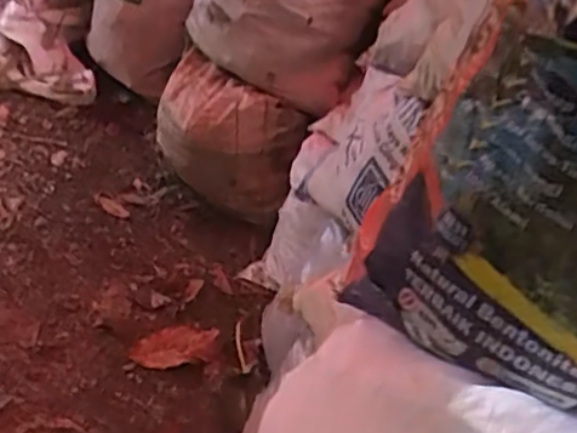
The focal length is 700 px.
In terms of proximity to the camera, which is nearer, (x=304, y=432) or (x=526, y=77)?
(x=526, y=77)

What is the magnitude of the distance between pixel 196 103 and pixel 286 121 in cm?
19.0

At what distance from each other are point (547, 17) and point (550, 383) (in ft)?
0.723

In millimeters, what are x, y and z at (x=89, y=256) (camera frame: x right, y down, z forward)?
(-391, 78, 1336)

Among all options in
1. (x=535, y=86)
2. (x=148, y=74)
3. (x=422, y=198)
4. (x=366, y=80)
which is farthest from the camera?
(x=148, y=74)

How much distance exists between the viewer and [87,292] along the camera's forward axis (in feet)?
4.137

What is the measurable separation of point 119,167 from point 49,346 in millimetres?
518

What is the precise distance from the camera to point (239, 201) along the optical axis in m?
1.498

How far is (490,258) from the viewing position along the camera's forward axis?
0.435 metres

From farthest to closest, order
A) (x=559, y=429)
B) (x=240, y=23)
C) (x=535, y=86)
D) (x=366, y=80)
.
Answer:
(x=240, y=23), (x=366, y=80), (x=559, y=429), (x=535, y=86)

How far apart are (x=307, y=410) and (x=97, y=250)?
3.050ft

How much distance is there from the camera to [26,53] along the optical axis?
1663 millimetres

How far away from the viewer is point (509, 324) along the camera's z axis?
442 millimetres

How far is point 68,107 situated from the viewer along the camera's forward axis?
63.39 inches

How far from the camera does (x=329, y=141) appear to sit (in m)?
1.262

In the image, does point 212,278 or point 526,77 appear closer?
point 526,77

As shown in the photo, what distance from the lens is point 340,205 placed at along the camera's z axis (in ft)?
3.389

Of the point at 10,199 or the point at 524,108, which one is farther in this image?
the point at 10,199

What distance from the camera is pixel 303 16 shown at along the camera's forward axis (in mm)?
1271

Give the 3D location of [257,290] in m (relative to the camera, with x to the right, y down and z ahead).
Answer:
(-0.061, 0.145, 1.364)

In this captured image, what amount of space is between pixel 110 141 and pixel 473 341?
1287mm

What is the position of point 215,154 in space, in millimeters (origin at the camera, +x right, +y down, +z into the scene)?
(-144, -121, 1364)
